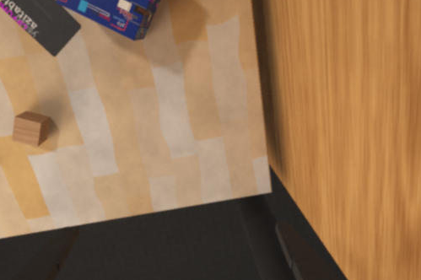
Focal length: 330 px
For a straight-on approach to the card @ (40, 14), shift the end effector seven inches to the left and four inches up.
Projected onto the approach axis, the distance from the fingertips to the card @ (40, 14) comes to eleven inches.
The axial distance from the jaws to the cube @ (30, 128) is nine inches.
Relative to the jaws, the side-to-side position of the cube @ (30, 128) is eight inches to the left.
